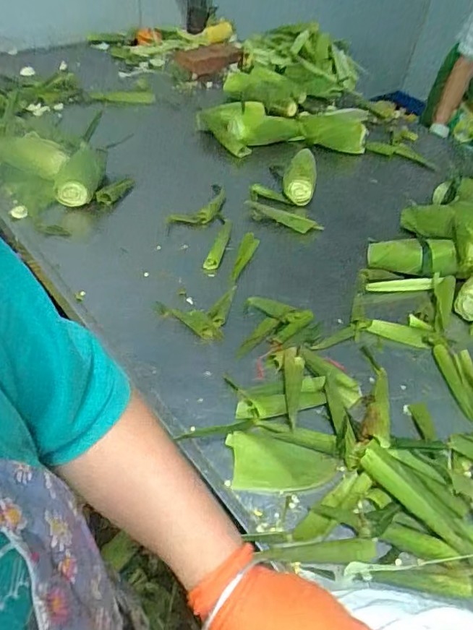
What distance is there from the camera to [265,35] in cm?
161.0

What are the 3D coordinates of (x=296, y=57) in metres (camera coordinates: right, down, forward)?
(0.196, -0.848, 1.574)

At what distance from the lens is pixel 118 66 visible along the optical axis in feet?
5.15

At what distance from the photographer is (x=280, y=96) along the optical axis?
1309 mm

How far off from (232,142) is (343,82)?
1.633ft

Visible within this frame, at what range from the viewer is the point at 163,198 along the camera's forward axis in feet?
4.58

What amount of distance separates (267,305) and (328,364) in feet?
0.46

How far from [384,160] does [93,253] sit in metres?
0.80

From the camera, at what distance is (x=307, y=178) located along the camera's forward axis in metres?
1.02

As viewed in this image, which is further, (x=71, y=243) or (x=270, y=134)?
(x=270, y=134)

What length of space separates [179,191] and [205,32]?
0.82 meters

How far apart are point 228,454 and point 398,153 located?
924 mm

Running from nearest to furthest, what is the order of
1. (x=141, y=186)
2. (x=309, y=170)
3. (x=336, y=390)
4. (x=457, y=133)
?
(x=336, y=390), (x=309, y=170), (x=141, y=186), (x=457, y=133)

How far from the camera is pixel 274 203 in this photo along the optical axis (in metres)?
1.06

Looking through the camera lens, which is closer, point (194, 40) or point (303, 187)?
point (303, 187)

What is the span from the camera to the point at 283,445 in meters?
0.82

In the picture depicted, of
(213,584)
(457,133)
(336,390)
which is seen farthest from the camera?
(457,133)

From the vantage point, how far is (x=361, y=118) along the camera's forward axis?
131.0 cm

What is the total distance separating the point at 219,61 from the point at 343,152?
0.68m

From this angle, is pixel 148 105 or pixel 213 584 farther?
pixel 148 105

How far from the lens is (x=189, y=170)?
4.338ft

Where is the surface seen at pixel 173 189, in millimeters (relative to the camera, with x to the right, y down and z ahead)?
(-179, -359, 1368)

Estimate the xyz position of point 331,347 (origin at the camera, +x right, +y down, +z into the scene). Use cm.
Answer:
(15.2, 5.1, 76.6)
